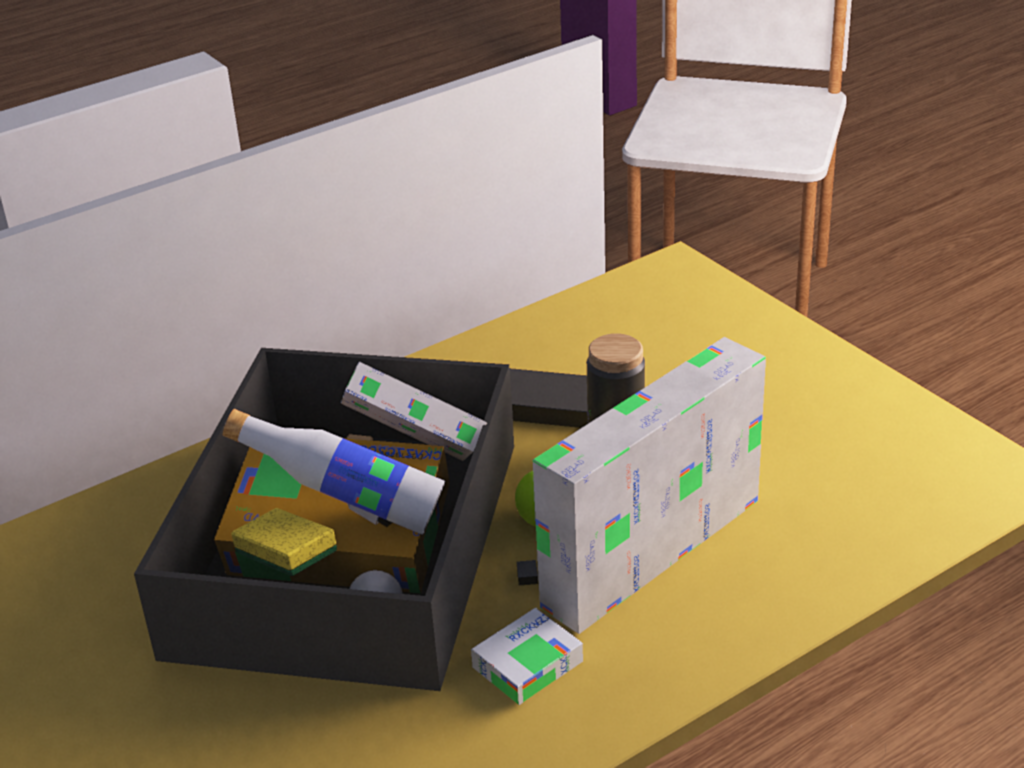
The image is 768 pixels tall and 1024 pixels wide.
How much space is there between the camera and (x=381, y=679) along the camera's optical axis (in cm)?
155.9

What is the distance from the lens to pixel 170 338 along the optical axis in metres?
2.055

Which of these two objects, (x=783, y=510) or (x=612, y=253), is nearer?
(x=783, y=510)

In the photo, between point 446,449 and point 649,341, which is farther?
point 649,341

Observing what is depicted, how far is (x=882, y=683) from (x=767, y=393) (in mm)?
974

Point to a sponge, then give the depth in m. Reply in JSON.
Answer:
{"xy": [284, 541], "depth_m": 1.581}

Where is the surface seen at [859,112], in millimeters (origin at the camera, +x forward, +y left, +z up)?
(4514, -1001, 782)

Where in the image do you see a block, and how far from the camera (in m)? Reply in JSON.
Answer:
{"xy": [527, 572], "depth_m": 1.672}

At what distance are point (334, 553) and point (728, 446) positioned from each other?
1.419ft

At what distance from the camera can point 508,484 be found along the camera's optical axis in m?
1.815

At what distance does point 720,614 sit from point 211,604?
1.701ft

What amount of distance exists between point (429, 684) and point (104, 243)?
73.9cm

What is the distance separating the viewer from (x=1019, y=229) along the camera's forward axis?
393.3 centimetres

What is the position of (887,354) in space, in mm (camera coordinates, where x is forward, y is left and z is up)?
(3513, -842, 66)

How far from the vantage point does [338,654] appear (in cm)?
155.0

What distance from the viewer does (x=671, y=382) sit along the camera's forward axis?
1.623m

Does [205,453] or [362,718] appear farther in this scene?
[205,453]

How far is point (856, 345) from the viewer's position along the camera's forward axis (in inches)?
139.68

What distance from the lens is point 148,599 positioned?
1.555 m
